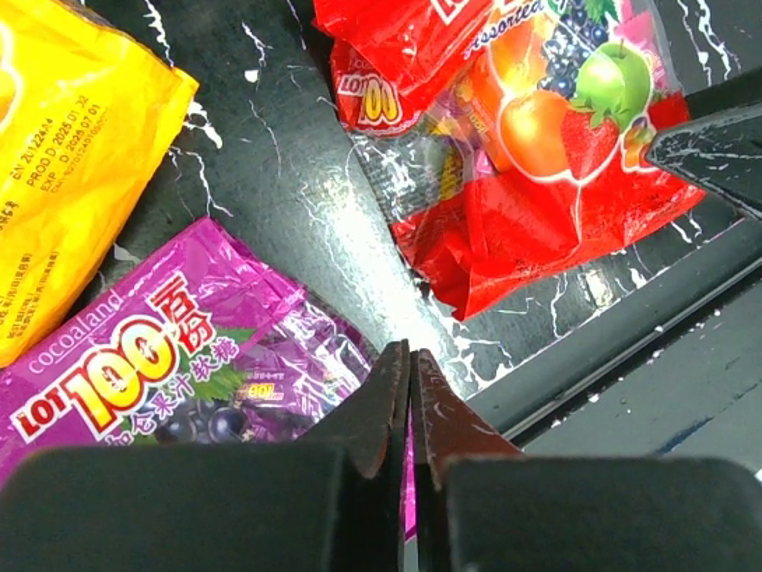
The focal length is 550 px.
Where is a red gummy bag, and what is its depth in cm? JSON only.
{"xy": [508, 88], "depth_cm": 21.7}
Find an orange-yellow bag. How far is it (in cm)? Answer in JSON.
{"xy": [78, 113], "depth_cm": 16.6}
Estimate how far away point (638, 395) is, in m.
0.331
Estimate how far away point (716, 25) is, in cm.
31.9
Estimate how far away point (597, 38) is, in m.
0.213
